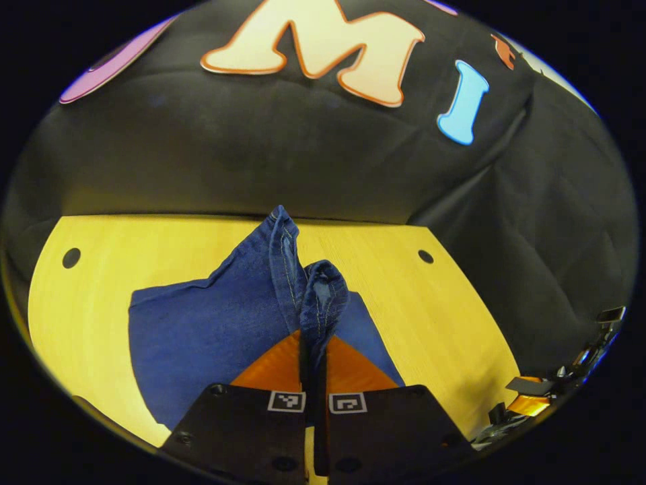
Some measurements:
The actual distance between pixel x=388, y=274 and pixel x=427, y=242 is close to 269 millimetres.
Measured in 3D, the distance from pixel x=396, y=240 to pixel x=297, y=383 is 541 millimetres.
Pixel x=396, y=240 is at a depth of 568 millimetres.
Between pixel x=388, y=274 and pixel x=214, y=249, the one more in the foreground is pixel x=214, y=249.
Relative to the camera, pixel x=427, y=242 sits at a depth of 633 millimetres.
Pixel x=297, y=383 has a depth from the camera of 76 millimetres.
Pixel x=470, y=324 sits 423 millimetres from the camera.
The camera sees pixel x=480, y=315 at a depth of 458 millimetres.
